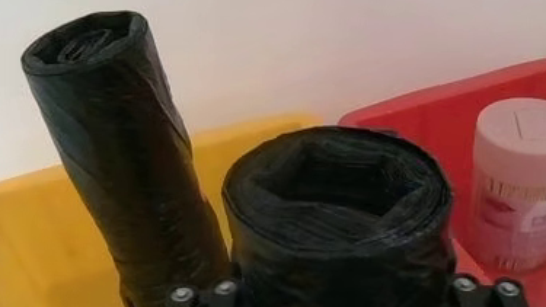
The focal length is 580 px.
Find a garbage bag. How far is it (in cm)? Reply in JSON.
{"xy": [95, 74], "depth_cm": 17.6}
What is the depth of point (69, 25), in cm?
20.4
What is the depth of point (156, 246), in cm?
21.8
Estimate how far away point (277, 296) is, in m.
0.134
